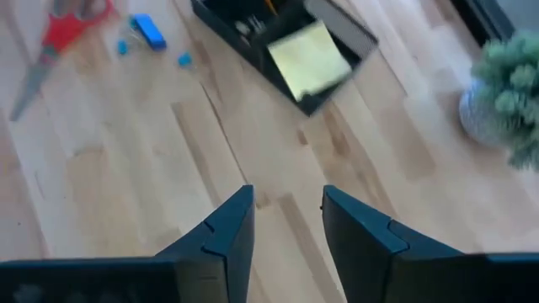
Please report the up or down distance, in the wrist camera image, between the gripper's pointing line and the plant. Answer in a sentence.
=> The up/down move of the end effector in its own frame that lines it up with the plant is 3.6 centimeters up.
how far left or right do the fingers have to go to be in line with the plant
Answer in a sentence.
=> Centering the tool tip on the plant calls for a sideways translation of 22.4 centimeters to the right.
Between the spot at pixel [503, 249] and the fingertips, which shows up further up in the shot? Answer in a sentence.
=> The fingertips are further up in the shot.
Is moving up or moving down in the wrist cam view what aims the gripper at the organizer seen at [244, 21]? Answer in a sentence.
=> To be aimed dead at the organizer, I should move in my camera view up.
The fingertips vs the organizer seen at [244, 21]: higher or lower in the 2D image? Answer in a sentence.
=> The fingertips are lower in the 2D image.
